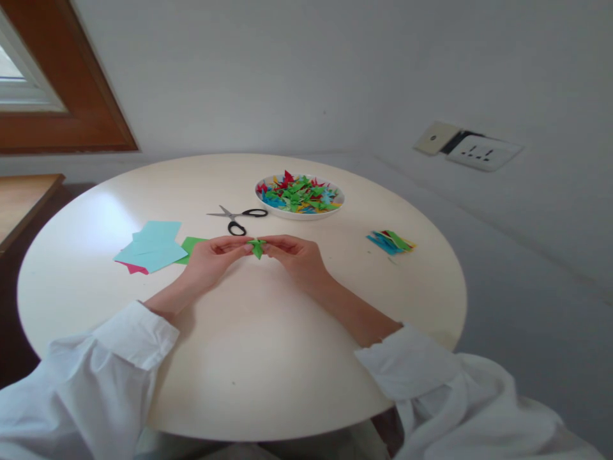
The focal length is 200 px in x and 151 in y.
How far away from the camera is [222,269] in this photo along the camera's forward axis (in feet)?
0.799

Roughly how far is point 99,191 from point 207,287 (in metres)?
0.449

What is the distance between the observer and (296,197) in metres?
0.424

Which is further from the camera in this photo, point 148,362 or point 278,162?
point 278,162

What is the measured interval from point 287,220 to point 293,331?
0.263 metres

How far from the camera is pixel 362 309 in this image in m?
0.268

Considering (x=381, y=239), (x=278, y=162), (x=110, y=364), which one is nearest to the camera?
(x=110, y=364)

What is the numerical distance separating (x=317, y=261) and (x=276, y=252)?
56 mm

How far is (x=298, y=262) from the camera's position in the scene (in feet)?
0.880

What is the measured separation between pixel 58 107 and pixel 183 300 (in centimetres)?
70.4

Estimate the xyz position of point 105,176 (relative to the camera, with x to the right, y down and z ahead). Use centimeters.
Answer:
(-61.4, -22.4, 49.4)

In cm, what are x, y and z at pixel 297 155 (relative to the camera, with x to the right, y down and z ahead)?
(-4.0, -38.5, 82.0)

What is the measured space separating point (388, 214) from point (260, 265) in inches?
13.42

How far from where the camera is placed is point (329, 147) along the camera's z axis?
866 millimetres

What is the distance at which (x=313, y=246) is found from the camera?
29.2 centimetres

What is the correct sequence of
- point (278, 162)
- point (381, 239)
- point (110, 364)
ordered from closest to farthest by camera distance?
1. point (110, 364)
2. point (381, 239)
3. point (278, 162)

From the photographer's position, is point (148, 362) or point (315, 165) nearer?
point (148, 362)

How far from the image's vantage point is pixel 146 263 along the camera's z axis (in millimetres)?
271

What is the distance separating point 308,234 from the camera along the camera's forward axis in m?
0.416

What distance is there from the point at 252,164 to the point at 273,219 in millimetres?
291

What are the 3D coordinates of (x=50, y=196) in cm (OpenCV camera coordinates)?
(-64.6, -11.8, 36.7)

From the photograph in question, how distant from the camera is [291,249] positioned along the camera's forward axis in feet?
1.028
